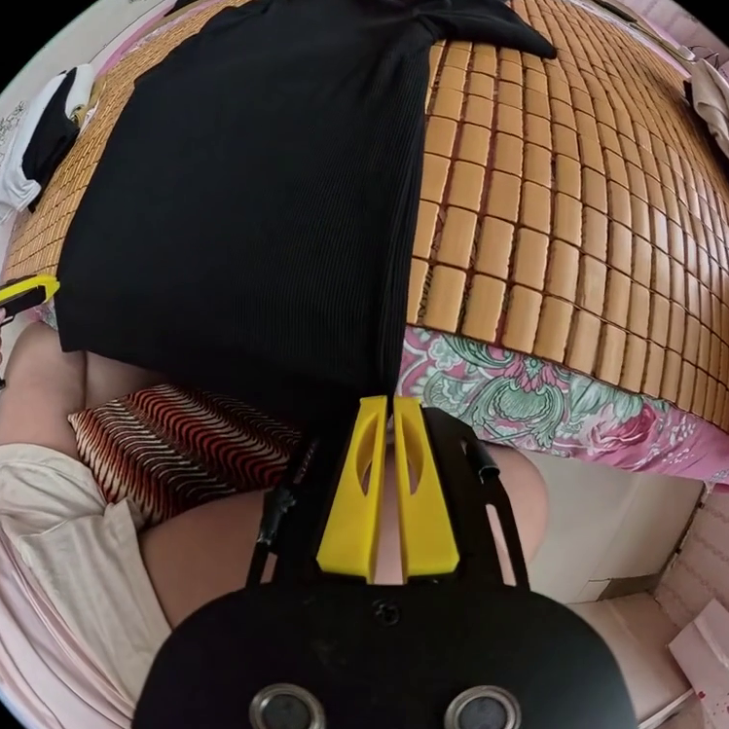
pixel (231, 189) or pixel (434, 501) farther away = Pixel (231, 189).
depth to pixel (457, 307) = 15.9 centimetres.
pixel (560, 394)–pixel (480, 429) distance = 6.3 centimetres.
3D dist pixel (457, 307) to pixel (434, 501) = 12.3 centimetres.
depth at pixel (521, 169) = 14.9 centimetres.
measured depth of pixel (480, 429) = 18.3 centimetres.
